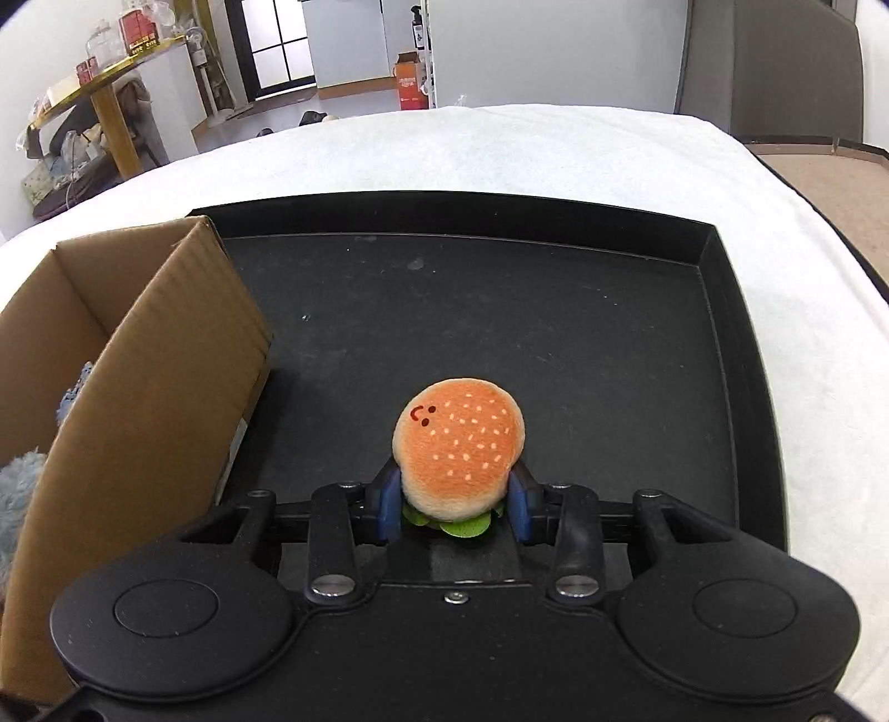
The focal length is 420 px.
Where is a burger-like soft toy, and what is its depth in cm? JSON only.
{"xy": [458, 440], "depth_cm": 12.2}
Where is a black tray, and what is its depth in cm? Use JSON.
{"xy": [612, 322], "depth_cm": 21.4}
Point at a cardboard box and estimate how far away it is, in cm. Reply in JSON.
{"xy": [155, 304], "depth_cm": 11.9}
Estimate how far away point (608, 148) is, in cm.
37.8
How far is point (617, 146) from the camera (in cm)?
38.0
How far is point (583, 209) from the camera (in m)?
0.236
